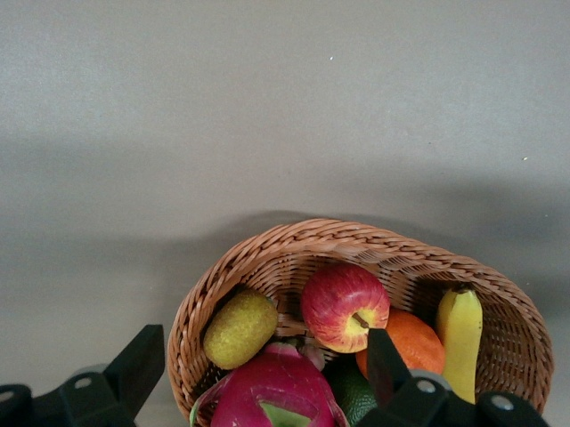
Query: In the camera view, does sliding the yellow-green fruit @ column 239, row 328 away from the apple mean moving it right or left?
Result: Left
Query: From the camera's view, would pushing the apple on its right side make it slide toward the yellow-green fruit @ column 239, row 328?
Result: Yes
